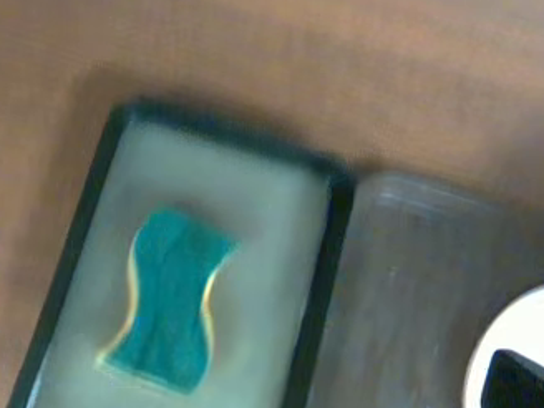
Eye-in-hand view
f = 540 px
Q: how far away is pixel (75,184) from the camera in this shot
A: Approximately 0.397m.
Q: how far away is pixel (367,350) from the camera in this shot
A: Approximately 0.420m.
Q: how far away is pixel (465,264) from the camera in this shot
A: Approximately 0.453m.
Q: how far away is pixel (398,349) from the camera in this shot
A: Approximately 0.426m.
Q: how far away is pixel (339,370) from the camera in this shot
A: Approximately 0.411m.
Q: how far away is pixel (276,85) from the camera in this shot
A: Approximately 0.452m.
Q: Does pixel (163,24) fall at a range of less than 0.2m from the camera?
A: no
